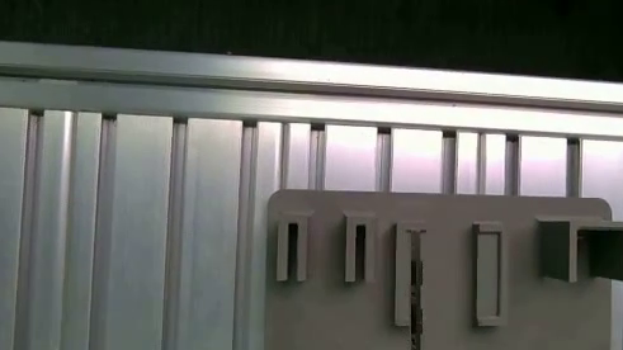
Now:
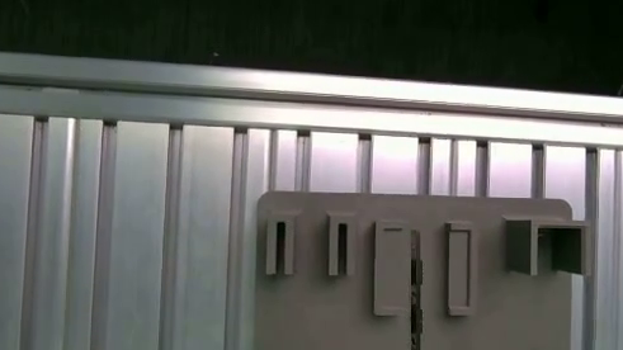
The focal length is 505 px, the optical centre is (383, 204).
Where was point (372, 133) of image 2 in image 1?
[392, 127]
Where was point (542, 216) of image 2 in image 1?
[578, 216]
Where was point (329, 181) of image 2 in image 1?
[345, 179]
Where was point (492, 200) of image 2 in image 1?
[524, 200]
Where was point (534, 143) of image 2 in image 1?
[569, 137]
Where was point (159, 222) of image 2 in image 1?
[162, 223]
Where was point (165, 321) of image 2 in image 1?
[168, 330]
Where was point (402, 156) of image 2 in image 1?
[426, 152]
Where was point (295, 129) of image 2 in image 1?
[308, 123]
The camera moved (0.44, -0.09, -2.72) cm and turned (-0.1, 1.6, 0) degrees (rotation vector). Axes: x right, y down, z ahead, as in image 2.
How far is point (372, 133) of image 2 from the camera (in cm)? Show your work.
Match in image 1: (392, 127)
Lens distortion: small
Corrected for the turn = (392, 127) rotated by (0.1, -1.6, 0) degrees = (378, 126)
Shift in y = 126 - 133 = -7 px, too small to triangulate
Depth by eye ≈ 33.1 cm
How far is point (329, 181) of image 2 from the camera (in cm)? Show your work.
Match in image 1: (345, 179)
Lens distortion: small
Corrected for the turn = (345, 179) rotated by (0.1, -1.6, 0) degrees = (331, 178)
Shift in y = 178 - 181 = -3 px, too small to triangulate
Depth by eye ≈ 32.4 cm
